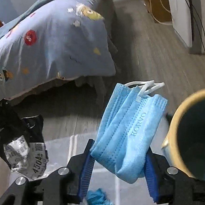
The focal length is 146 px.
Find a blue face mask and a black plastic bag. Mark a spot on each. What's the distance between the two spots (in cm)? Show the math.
Blue face mask: at (132, 129), depth ~ 11.1 cm
Black plastic bag: at (34, 157), depth ~ 18.6 cm
Difference across the image ~ 14.9 cm
Depth difference = 18.6 - 11.1 = 7.5 cm
Distance = sqrt(difference across the image**2 + depth difference**2) = sqrt(14.9**2 + 7.5**2) = 16.7 cm
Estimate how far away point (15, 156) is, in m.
0.18
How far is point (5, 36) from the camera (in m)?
0.63
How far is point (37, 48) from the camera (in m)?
0.55
